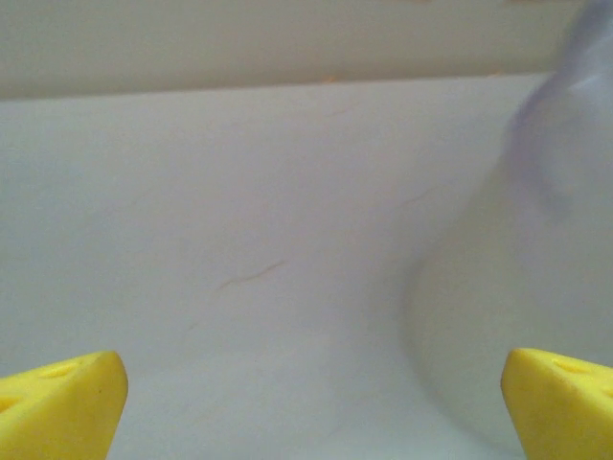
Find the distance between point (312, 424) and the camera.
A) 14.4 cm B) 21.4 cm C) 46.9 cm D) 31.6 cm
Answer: D
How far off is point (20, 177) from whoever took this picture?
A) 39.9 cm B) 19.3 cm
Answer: A
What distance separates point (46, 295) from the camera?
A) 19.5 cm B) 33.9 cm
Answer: B
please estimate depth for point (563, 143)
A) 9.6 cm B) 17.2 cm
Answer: B
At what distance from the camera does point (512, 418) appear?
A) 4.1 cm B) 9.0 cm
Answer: B
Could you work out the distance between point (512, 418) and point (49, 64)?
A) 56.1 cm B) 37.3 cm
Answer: A
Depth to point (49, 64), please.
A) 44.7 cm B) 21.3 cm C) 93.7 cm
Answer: A
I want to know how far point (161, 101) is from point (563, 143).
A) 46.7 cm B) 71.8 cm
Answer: A
